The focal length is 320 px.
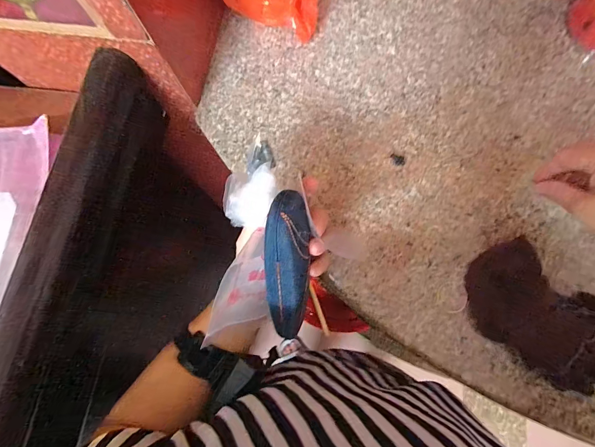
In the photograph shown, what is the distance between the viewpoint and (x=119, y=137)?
0.381 m

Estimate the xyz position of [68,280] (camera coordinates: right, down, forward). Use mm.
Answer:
(-211, 53, 315)

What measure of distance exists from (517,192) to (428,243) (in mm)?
127

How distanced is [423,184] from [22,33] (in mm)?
470

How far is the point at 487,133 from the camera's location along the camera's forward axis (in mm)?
394

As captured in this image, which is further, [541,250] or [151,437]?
[541,250]

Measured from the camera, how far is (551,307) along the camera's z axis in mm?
325

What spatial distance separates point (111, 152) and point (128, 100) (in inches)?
2.68

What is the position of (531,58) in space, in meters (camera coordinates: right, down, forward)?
(0.316, -0.222, 0.420)

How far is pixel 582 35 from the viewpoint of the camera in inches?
16.62

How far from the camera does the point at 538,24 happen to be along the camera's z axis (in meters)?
0.433

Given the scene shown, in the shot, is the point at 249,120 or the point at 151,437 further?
the point at 249,120

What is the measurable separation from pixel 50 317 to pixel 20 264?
0.173 feet

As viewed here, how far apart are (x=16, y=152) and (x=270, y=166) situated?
0.319 meters

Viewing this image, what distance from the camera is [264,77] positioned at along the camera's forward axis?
453mm

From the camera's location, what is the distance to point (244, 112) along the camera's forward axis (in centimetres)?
43.9

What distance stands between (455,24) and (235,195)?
408 mm

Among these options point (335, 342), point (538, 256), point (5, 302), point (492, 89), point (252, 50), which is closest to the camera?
point (5, 302)

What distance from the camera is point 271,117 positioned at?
1.420 ft

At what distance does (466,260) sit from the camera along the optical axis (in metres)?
0.351

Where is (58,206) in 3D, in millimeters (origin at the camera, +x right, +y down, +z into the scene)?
(-218, -14, 316)

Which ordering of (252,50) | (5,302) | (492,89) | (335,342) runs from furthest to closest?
(335,342) > (252,50) > (492,89) > (5,302)

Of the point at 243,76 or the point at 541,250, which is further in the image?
the point at 243,76
